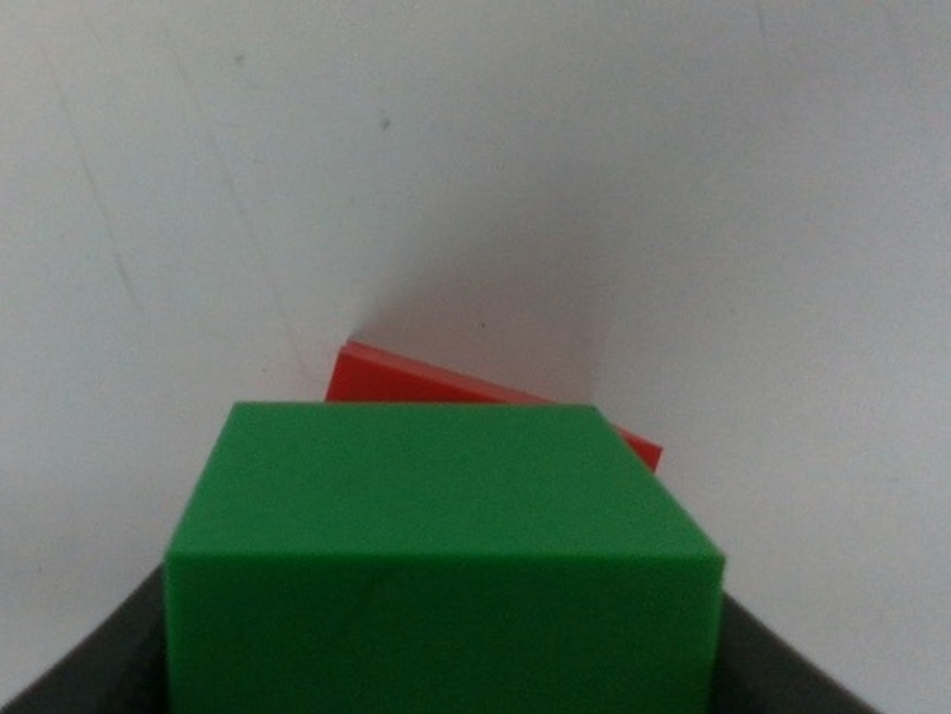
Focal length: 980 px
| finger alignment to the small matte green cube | 0.2cm to the right, 2.4cm up |
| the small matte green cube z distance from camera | 9.2cm |
